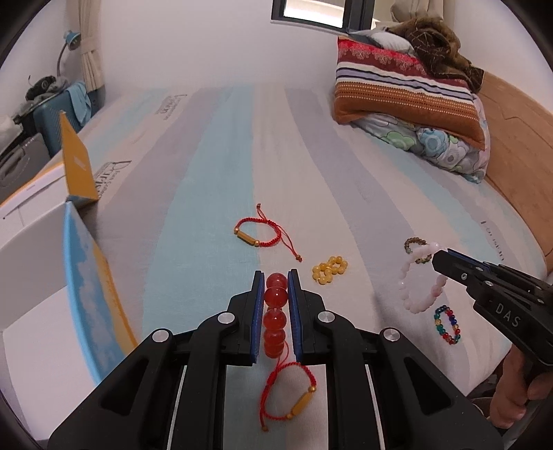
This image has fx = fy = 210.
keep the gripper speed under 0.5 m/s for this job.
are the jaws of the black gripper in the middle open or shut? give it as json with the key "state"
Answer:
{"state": "open"}
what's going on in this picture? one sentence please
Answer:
a black two-jawed gripper is over a bed with striped sheets where several bracelets are scattered, while a hand on the right holds another gripper with a pale beaded bracelet.
In the actual world, pixel (394, 324) is how far from the striped bed located at (214, 166)?
Answer:
Approximately 44.4 cm
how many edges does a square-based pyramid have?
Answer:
eight edges
Need the closer of pixel (276, 124) and pixel (238, 391) to the camera.
Answer:
Pixel (238, 391)
From this vantage point, how far off is the striped bed located at (214, 166)?
Answer:
Approximately 44.0 cm
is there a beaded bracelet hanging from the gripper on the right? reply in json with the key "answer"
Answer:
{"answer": "yes"}
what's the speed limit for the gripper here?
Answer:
the gripper has to stay under 0.5 m/s.
